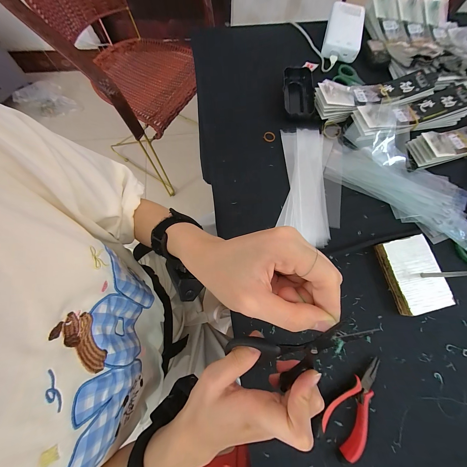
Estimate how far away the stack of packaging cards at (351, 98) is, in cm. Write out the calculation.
Edges: (314, 103), (433, 90)
True span ≈ 21.2 cm
Apparent span = √((433 - 314)² + (103 - 90)²) = 120 px
Focal length ≈ 200 px
Depth = focal length × true span / apparent span = 200 × 21.2 / 120 = 35.3 cm
